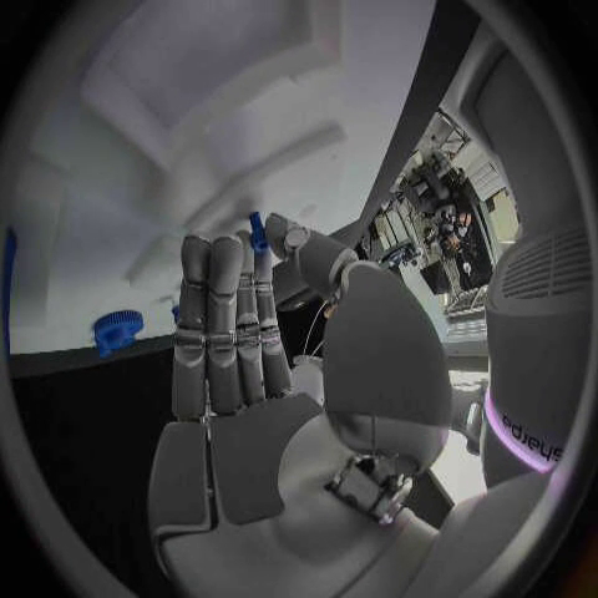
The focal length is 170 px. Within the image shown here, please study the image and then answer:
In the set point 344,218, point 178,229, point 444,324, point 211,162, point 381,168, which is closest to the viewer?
point 211,162

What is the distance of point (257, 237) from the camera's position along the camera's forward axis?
0.106 metres

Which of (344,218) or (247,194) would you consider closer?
(247,194)

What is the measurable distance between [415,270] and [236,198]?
3.326 meters

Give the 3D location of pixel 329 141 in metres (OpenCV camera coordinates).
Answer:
(0.021, -0.078, 0.085)

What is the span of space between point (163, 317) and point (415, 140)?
33.9 centimetres

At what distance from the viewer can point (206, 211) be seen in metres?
0.089

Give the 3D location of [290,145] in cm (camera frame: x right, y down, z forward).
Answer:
(-0.2, -6.8, 7.8)

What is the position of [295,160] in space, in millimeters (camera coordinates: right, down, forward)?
(1, -67, 89)

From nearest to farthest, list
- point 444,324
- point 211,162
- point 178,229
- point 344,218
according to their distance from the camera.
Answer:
point 211,162, point 178,229, point 344,218, point 444,324

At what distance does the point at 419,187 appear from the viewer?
1.664 m

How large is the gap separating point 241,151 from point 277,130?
0.78 inches

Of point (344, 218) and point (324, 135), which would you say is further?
point (344, 218)

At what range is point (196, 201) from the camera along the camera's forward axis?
0.079m

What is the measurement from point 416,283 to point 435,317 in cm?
62.5

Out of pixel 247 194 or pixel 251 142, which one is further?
pixel 247 194

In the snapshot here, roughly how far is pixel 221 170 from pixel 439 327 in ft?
11.721

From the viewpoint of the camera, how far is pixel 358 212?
0.660 feet

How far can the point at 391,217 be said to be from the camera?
2.392m

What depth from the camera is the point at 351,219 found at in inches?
8.47

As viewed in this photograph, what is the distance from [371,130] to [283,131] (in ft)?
0.213

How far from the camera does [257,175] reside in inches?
3.39

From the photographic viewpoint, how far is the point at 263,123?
0.061 m
